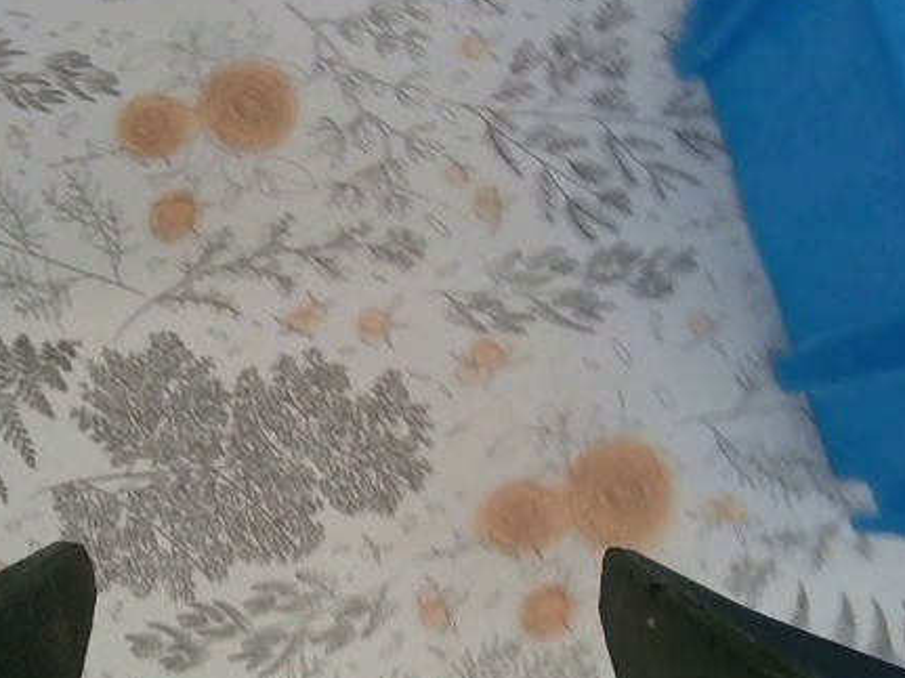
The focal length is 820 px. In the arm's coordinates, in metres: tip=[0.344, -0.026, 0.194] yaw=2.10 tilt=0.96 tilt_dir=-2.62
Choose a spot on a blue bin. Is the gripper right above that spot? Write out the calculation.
Blue bin: at (859, 70)
Where the gripper would land: (341, 547)
Error right in the picture ≈ 0.156 m
Error up in the picture ≈ 0.146 m
Picture right, in the arm's axes = (cos(yaw), sin(yaw)) = (cos(2.10), sin(2.10)) = (-0.505, 0.863)
Picture up, in the arm's axes = (-sin(yaw), cos(yaw)) = (-0.863, -0.505)
Move = error right × picture right + error up × picture up = 0.156 × (-0.505, 0.863) + 0.146 × (-0.863, -0.505) = (-0.205, 0.061) m
Target = tip + move = (0.344, -0.026) + (-0.205, 0.061) = (0.139, 0.035) m
Distance to move = √((-0.205)² + 0.061²) = 0.214 m
Lined up (within 0.02 m)? 0.214 ≥ 0.02, so no
